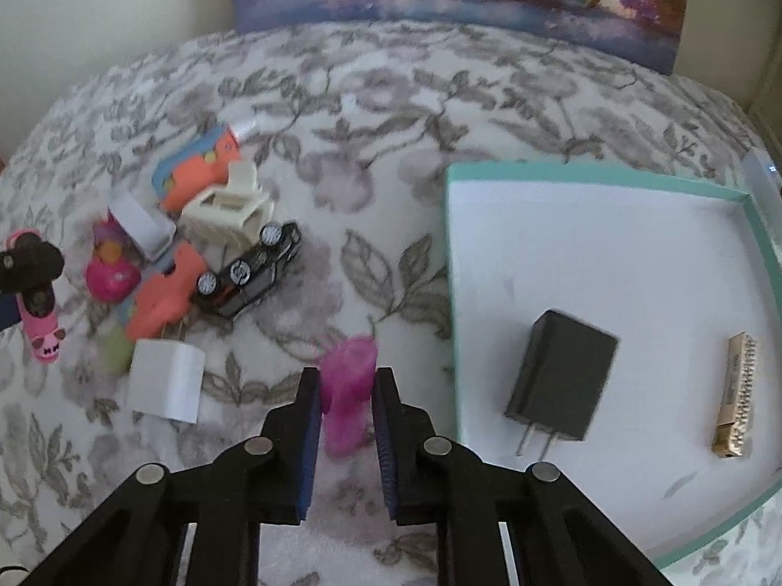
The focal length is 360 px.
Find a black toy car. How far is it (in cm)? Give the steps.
Position in the image: (249, 276)
Edge pixels: (200, 311), (302, 233)
Size in the image = √((302 − 200)² + (311 − 233)²) = 128 px
Physical size ≈ 6.9 cm
Distance from the camera = focal length × physical size / size in the image = 360 × 6.9 / 128 = 19.4 cm
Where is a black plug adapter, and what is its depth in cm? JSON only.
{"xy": [563, 383], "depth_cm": 12.7}
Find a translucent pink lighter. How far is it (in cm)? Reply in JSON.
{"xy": [349, 398], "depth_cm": 11.5}
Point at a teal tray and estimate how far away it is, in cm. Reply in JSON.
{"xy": [592, 180], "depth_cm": 17.8}
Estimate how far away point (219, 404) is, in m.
0.181
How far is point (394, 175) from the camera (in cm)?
22.8
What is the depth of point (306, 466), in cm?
7.7
